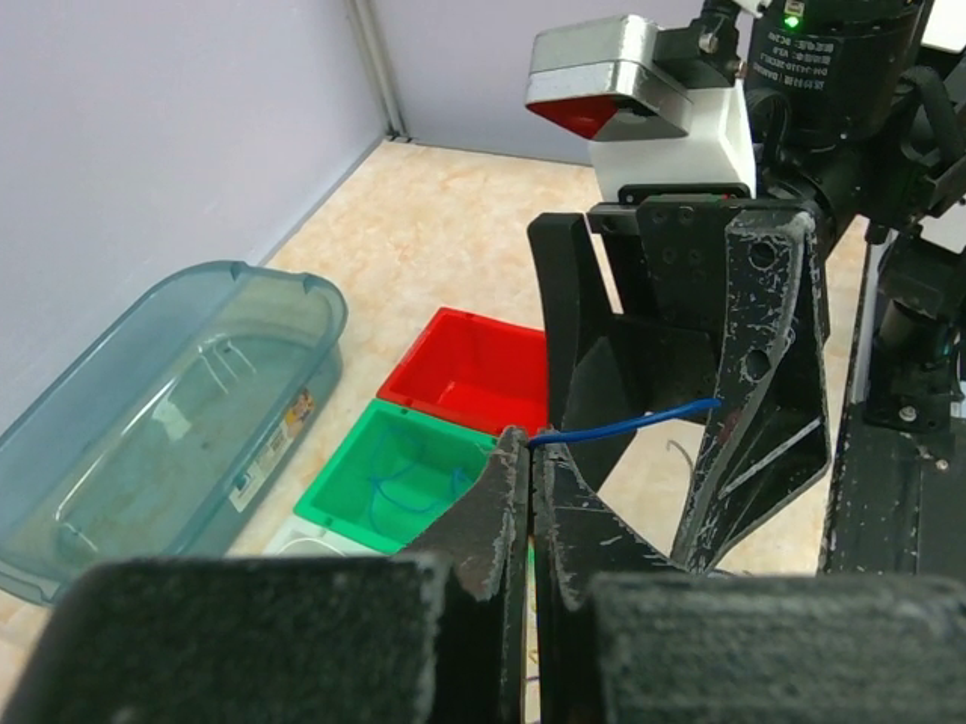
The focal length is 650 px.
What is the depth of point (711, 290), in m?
0.22
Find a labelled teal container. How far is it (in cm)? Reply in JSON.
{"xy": [133, 466], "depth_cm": 65.6}
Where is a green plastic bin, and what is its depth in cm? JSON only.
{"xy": [408, 460], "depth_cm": 60.8}
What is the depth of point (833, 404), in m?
0.60
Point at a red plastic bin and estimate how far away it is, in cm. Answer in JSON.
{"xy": [471, 373], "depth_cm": 66.7}
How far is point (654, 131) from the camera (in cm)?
20.1
